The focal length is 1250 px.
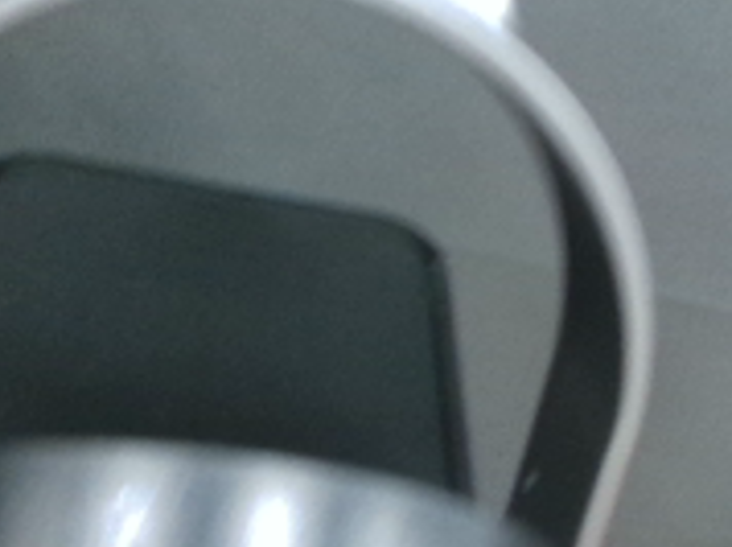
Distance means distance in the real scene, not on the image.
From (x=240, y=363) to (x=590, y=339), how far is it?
10.7 cm

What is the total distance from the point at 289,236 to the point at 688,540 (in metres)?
0.379

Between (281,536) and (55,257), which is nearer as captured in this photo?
(281,536)

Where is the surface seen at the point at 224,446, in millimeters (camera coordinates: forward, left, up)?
(259, 29, -35)

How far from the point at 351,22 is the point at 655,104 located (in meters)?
0.129

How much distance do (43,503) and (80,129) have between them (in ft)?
1.113

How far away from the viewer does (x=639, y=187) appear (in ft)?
1.696

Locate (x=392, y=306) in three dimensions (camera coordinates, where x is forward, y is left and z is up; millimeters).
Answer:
(306, -7, -8)

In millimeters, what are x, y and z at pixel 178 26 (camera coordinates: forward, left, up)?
(445, 65, 86)

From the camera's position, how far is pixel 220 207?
320 mm

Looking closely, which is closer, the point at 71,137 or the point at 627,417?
the point at 627,417

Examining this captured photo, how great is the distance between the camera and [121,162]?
1.541 feet

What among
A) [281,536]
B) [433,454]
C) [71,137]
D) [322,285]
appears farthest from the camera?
[71,137]

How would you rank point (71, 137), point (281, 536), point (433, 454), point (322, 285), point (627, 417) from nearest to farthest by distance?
point (281, 536), point (627, 417), point (433, 454), point (322, 285), point (71, 137)

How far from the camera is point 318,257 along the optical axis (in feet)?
1.032

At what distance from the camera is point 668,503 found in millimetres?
603

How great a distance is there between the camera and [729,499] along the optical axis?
0.608m

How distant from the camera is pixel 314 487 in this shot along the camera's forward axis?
0.141 metres

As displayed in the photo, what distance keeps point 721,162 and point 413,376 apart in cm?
27.2

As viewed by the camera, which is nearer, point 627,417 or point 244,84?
point 627,417

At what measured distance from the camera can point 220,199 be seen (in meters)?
0.323

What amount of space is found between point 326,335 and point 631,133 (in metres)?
0.252

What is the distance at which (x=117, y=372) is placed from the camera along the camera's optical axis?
268 millimetres
